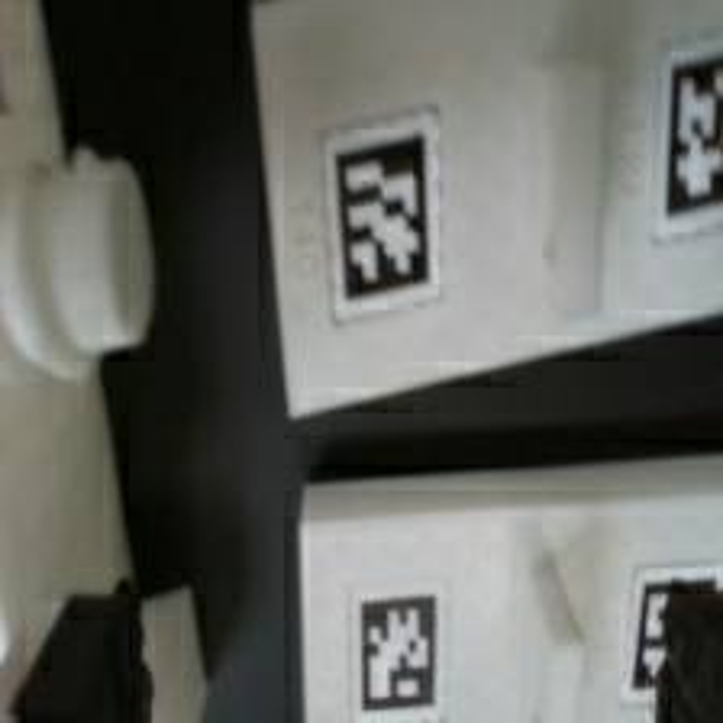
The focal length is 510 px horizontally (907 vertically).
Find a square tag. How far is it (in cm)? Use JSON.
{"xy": [382, 179], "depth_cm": 11.3}
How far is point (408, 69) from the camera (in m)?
0.110
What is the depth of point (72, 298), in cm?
8.8
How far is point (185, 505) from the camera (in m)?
0.138
